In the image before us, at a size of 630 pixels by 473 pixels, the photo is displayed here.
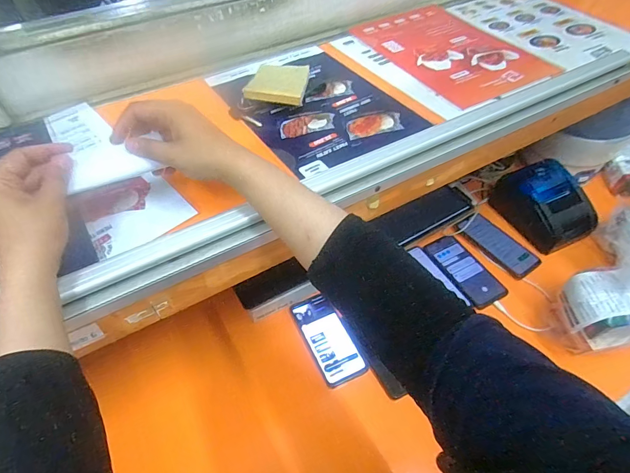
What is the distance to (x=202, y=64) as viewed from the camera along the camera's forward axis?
2.054 feet

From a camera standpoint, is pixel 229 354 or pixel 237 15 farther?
pixel 229 354

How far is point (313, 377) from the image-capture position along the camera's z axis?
0.677 meters

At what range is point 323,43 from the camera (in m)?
0.700

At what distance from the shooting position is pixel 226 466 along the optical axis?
59.1 cm

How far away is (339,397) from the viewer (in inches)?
25.65

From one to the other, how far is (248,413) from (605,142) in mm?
996

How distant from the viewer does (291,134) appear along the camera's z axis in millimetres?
522

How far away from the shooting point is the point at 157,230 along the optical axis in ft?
1.360

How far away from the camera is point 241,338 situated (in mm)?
720

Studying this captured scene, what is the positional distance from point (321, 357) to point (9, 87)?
2.033 feet

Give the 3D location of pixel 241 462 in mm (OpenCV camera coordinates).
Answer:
(-116, 355, 598)

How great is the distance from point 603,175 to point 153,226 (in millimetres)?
1081

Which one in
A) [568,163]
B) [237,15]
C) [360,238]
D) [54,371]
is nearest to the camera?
[54,371]

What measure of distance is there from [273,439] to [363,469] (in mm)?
148

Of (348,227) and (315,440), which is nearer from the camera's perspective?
(348,227)

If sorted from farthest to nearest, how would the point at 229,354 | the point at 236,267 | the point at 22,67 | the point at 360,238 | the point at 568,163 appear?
the point at 568,163, the point at 229,354, the point at 22,67, the point at 236,267, the point at 360,238

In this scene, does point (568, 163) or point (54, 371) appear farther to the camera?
point (568, 163)

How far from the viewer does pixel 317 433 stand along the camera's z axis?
0.629m

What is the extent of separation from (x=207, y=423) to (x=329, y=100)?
21.51 inches

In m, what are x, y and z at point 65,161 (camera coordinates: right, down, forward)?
(-0.233, -0.070, 0.356)

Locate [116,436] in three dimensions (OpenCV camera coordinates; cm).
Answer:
(-29.9, 30.1, 56.7)

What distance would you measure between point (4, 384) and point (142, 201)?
225 millimetres
